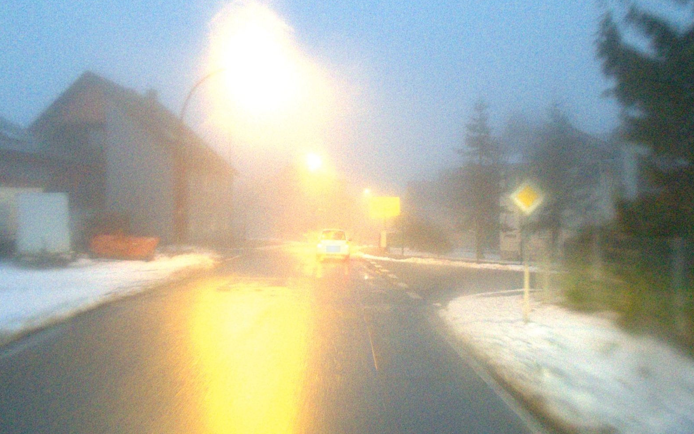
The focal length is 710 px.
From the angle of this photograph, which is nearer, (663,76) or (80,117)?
(663,76)

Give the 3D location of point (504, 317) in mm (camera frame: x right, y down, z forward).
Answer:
(2672, 1624, 12041)

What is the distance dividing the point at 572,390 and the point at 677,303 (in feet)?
7.42

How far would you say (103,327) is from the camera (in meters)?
10.4

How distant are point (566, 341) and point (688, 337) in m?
1.79

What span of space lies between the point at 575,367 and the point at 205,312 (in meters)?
6.80

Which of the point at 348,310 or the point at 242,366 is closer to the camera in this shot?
the point at 242,366

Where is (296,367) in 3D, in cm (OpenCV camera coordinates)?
(-55, 157, 780)

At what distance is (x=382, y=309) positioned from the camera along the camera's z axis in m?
67.8

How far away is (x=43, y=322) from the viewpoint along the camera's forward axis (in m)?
10.7

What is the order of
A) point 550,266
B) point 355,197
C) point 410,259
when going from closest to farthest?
point 550,266 < point 410,259 < point 355,197

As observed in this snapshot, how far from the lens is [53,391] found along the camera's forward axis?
6474 millimetres

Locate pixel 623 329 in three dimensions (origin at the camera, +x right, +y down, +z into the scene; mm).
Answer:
(3498, 1360, 8986)

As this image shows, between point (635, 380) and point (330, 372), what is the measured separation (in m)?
3.05

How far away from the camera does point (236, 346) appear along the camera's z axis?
911 centimetres

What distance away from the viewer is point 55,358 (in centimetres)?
800

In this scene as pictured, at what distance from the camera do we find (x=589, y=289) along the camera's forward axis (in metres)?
10.7

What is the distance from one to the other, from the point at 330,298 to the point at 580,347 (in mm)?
7384

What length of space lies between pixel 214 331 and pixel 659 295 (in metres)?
5.91

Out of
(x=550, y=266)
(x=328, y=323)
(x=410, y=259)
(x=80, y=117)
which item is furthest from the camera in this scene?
(x=80, y=117)

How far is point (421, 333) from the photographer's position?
10.6 meters

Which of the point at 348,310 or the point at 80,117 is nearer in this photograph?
the point at 348,310

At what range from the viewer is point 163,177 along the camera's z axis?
47.2 meters
